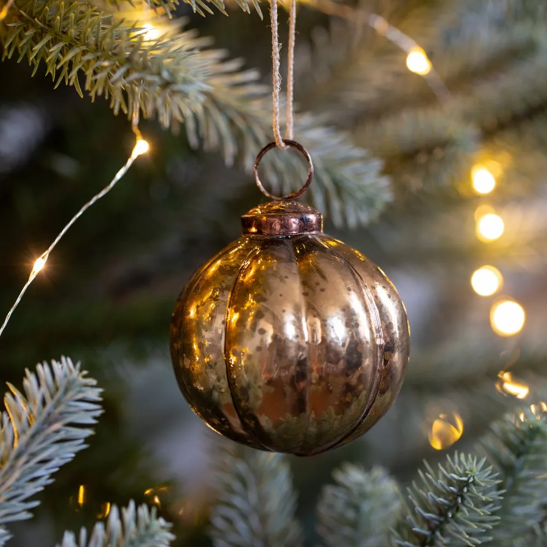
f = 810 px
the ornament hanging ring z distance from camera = 27 centimeters.
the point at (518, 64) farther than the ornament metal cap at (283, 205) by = 12 centimeters.
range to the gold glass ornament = 24 centimeters.
